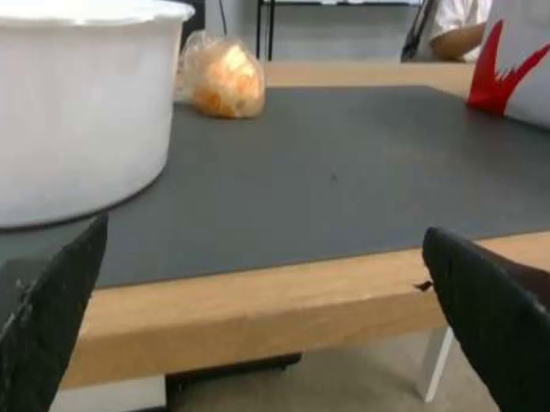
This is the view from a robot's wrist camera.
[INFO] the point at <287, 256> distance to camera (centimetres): 25.1
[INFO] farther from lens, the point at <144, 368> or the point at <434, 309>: point at <434, 309>
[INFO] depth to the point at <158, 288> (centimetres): 21.5
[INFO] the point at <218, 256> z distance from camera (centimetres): 24.3
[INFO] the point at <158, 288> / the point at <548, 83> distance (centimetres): 48.5
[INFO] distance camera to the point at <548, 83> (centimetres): 48.3
